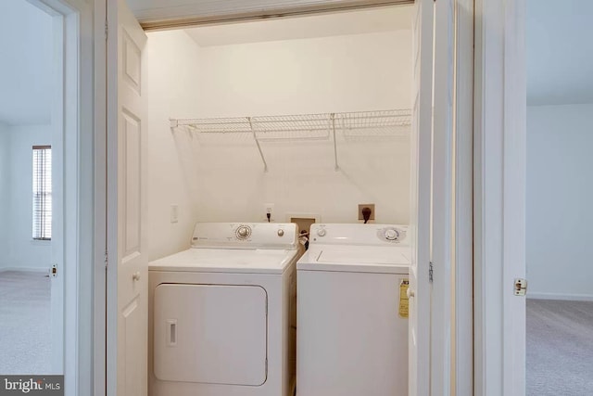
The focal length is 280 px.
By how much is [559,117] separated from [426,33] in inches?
157

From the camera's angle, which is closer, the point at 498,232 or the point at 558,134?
the point at 498,232

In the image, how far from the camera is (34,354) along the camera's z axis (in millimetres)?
2240

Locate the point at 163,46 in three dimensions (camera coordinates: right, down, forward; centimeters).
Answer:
(-89, -101, 188)

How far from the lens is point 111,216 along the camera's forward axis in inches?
43.0

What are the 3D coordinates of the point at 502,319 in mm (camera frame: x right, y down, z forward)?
(734, 432, 1001)

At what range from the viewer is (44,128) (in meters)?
4.87

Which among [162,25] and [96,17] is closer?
[96,17]

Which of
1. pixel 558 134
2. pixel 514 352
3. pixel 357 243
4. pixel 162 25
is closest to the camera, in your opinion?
pixel 514 352

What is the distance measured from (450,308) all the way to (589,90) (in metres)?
3.75

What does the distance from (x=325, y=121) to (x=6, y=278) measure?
5.65 metres

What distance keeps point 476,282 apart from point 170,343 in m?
1.53

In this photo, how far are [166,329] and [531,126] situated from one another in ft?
14.9

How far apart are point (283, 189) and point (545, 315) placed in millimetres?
3227

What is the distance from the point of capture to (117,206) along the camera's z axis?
3.62 feet

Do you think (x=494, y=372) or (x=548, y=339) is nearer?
(x=494, y=372)

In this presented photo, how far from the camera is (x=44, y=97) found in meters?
3.62

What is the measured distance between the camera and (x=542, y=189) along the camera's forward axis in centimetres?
359

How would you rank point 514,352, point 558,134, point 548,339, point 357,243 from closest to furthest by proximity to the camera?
point 514,352, point 357,243, point 548,339, point 558,134

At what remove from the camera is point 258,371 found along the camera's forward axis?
1.51 metres

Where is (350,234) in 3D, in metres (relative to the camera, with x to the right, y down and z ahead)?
(0.40, 0.26, 2.06)

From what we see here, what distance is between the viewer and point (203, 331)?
1530mm

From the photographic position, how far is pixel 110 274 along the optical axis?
1115 mm
